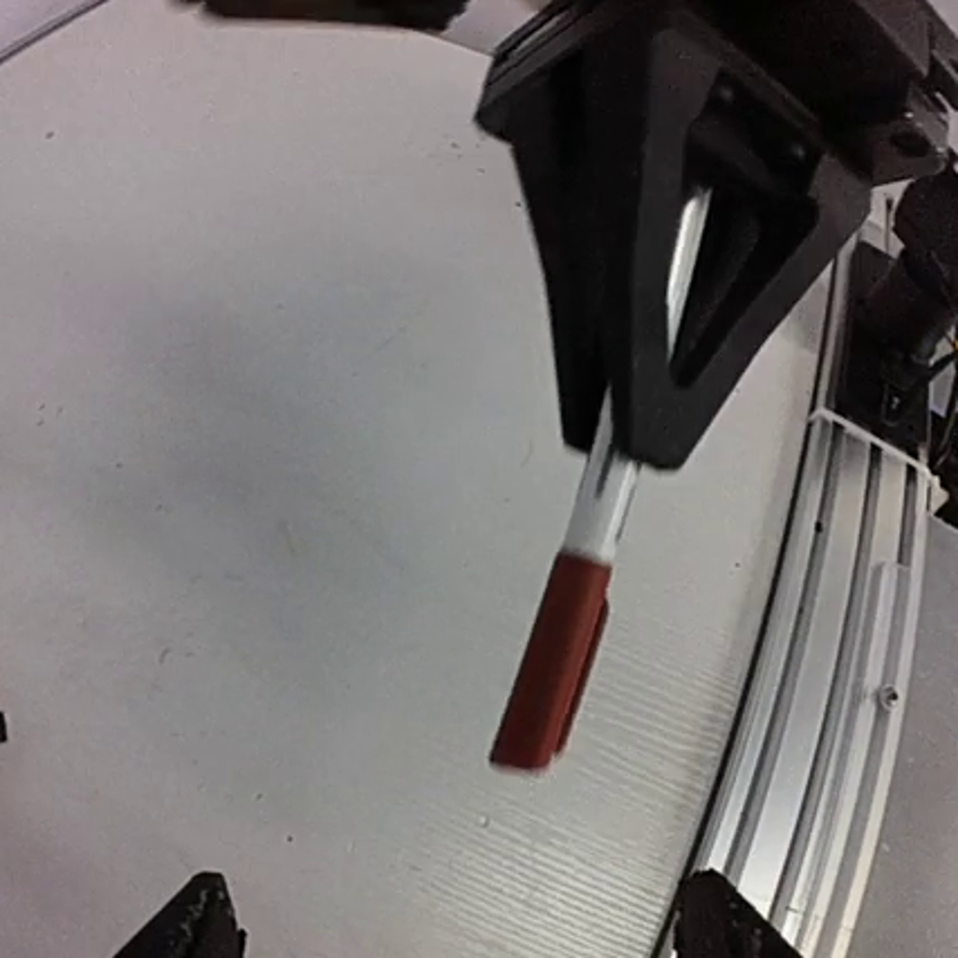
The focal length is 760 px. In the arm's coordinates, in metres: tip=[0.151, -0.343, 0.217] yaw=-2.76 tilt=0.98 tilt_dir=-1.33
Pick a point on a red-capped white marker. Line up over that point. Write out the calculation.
Red-capped white marker: pixel (573, 613)
Spot straight below the gripper: (360, 915)
Error right in the image ~ 0.025 m
Error up in the image ~ 0.054 m
Image right, in the arm's axes = (cos(yaw), sin(yaw)) = (cos(-2.76), sin(-2.76)) = (-0.928, -0.372)
Image up, in the arm's axes = (-sin(yaw), cos(yaw)) = (0.372, -0.928)
Move = error right * image right + error up * image up = 0.025 * (-0.928, -0.372) + 0.054 * (0.372, -0.928) = (-0.003, -0.059) m
Goal = tip + move = (0.151, -0.343) + (-0.003, -0.059) = (0.148, -0.402) m
Length of the move = sqrt((-0.003)**2 + (-0.059)**2) = 0.059 m
Lined up before moving (within 0.02 m)? 0.059 >= 0.02, so no
